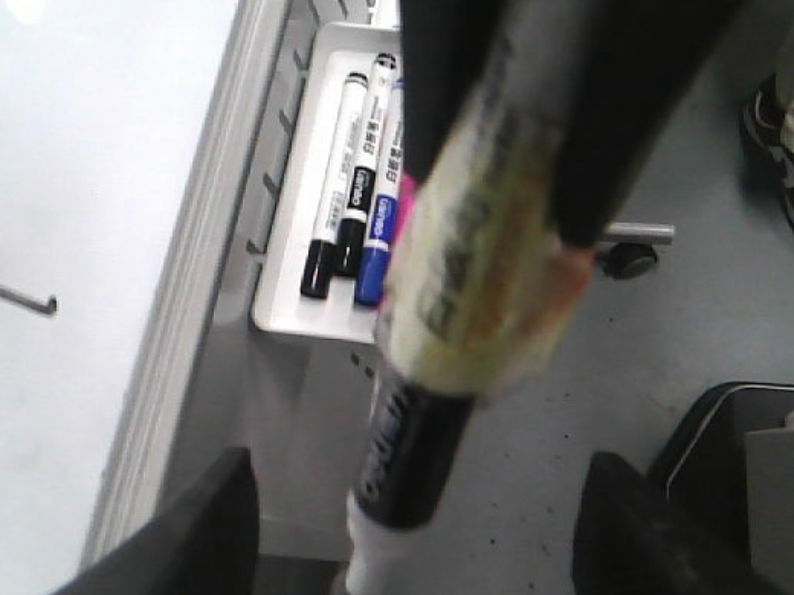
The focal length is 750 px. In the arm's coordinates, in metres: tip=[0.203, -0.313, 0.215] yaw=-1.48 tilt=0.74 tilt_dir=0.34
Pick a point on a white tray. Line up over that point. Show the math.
White tray: pixel (347, 46)
Going straight down, the gripper lands at: (415, 503)
Gap right in the image ≈ -0.097 m
Gap up in the image ≈ 0.293 m
Image right, in the arm's axes = (cos(yaw), sin(yaw)) = (cos(-1.48), sin(-1.48)) = (0.091, -0.996)
Image up, in the arm's axes = (-sin(yaw), cos(yaw)) = (0.996, 0.091)
Move = gap right * image right + gap up * image up = -0.097 * (0.091, -0.996) + 0.293 * (0.996, 0.091) = (0.283, 0.123) m
New position = tip + move = (0.203, -0.313) + (0.283, 0.123) = (0.486, -0.190) m
Distance to move = sqrt(0.283^2 + 0.123^2) = 0.309 m
Already lined up (within 0.02 m)? 0.309 >= 0.02, so no
